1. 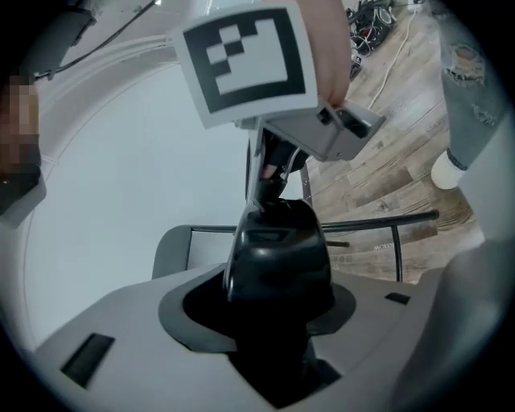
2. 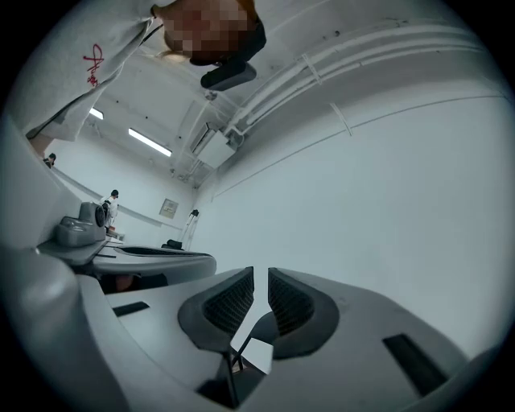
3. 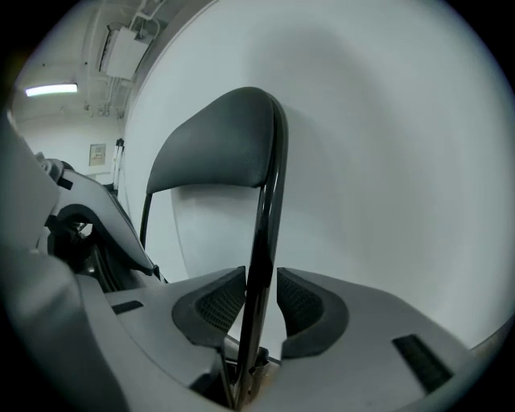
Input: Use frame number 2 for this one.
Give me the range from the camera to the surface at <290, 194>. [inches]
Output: About 44.9 inches.
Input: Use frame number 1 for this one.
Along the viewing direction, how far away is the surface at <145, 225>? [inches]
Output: Depth: 18.6 inches.
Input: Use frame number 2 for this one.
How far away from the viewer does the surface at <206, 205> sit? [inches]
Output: It's 112.7 inches away.
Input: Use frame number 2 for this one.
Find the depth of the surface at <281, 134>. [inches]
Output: Close to 64.6 inches.
